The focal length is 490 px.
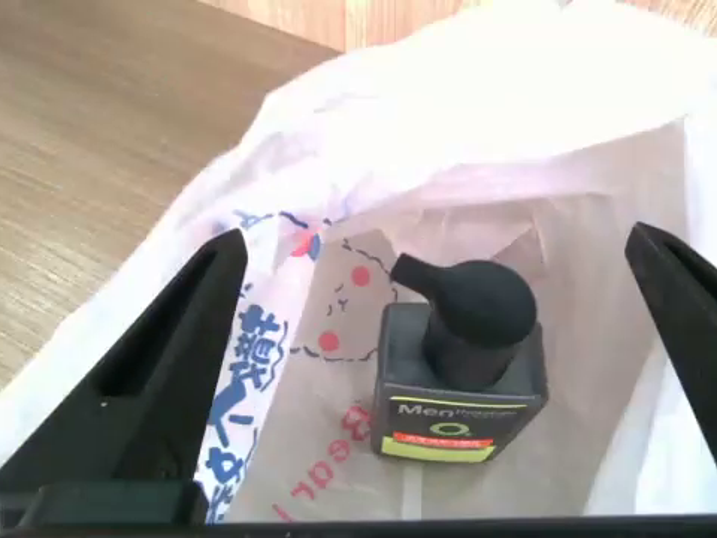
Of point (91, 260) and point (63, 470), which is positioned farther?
point (91, 260)

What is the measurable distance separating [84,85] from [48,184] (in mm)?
97

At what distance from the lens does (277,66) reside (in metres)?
0.375

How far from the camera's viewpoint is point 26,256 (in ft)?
0.926

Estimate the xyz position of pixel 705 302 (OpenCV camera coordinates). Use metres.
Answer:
(0.065, 0.006, 0.086)

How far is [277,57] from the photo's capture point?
381 millimetres

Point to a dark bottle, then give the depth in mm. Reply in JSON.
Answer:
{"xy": [459, 372], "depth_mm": 143}

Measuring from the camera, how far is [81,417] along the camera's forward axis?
0.071 metres

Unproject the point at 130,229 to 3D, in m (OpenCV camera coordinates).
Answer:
(-0.133, -0.023, 0.292)

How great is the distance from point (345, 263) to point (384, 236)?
29 mm

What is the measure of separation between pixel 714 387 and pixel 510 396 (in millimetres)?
73

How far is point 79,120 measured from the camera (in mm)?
344

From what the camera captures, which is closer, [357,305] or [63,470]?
[63,470]

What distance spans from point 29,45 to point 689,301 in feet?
1.561

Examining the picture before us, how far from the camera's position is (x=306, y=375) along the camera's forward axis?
0.248 meters

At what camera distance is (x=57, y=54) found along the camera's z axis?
38.5 centimetres

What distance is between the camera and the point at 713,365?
0.082 m

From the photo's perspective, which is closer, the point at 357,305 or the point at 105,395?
the point at 105,395
